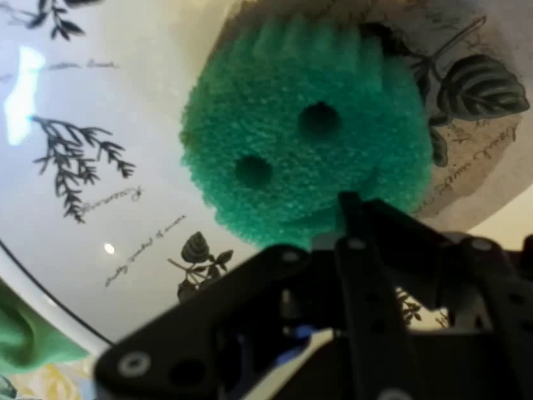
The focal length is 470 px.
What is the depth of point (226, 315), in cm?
9.8
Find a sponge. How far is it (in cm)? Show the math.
Position in the image: (305, 130)
Opposite edges: (189, 168), (417, 89)
Size in pixels = √((417 - 189)² + (168 - 89)²) = 241 px
Physical size ≈ 8.7 cm
Depth = focal length × physical size / size in pixels = 470 × 8.7 / 241 = 17.0 cm
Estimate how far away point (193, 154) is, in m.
0.172
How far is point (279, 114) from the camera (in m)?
0.158
